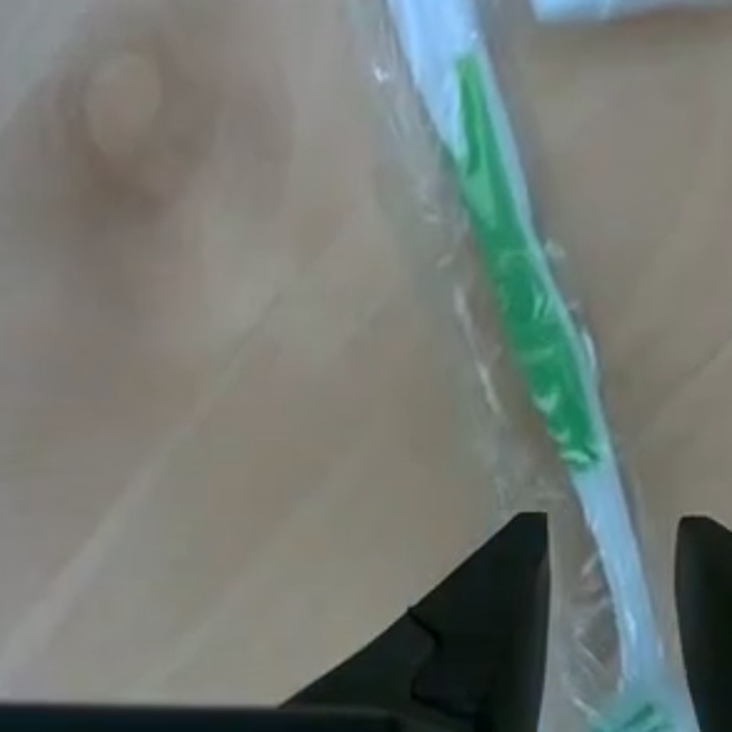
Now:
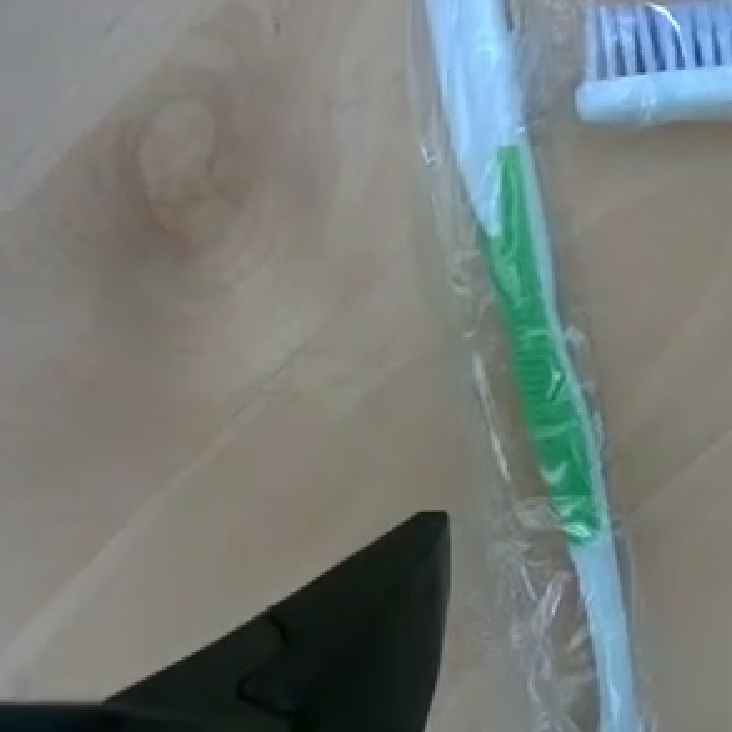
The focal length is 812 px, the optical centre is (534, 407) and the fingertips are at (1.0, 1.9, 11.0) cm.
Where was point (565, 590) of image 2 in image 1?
[571, 520]
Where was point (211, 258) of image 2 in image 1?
[175, 211]
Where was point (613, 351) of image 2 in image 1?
[597, 264]
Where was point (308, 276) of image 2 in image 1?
[275, 220]
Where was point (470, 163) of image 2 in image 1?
[427, 79]
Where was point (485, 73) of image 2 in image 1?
out of view
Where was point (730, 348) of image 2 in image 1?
[723, 251]
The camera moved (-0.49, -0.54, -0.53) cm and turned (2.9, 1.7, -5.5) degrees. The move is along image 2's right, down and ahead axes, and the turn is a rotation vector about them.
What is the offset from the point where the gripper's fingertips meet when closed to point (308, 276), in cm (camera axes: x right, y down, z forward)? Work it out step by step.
In image 1: (275, 220)
Lens distortion: small
Without the rotation = (275, 220) rotated by (-2.9, -1.7, 5.5) degrees = (268, 236)
Disparity in x = 268 - 308 = -40 px
Pixels from centre = 268 - 534 = -266 px
Depth = (focal length * move right - pixels from centre * move ahead) / disparity = (812 * (-0.49) - (-266) * (-0.53)) / (-40) = (-397.88 - 140.98) / (-40) = -538.86 / (-40) = 13.5 cm
Right of the camera = (x - centre x) * depth / focal length = (308 - 534) * 13.5 / 812 = -3.8 cm
Down from the camera = (y - centre y) * depth / focal length = (276 - 407) * 13.5 / 812 = -2.2 cm
Offset = (right, down, depth) - fingertips = (-3.8, -2.2, 13.5) - (1.0, 1.9, 11.0) = (-4.8, -4.1, 2.5) cm
If I closed now, would that point be between the fingertips? no
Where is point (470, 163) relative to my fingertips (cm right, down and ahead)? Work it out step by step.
In image 1: (427, 79)
Lens distortion: small
Without the rotation = (427, 79) rotated by (-2.9, -1.7, 5.5) degrees = (434, 115)
Disparity in y = 115 - 163 = -48 px
Pixels from centre = 115 - 407 = -292 px
Depth = (focal length * move down - pixels from centre * move ahead) / disparity = (812 * (-0.54) - (-292) * (-0.53)) / (-48) = (-438.48 - 154.76) / (-48) = -593.24 / (-48) = 12.4 cm
Right of the camera = (x - centre x) * depth / focal length = (470 - 534) * 12.4 / 812 = -1.0 cm
Down from the camera = (y - centre y) * depth / focal length = (163 - 407) * 12.4 / 812 = -3.7 cm
Offset = (right, down, depth) - fingertips = (-1.0, -3.7, 12.4) - (1.0, 1.9, 11.0) = (-2.0, -5.6, 1.4) cm
If I closed now, would that point be between the fingertips? no
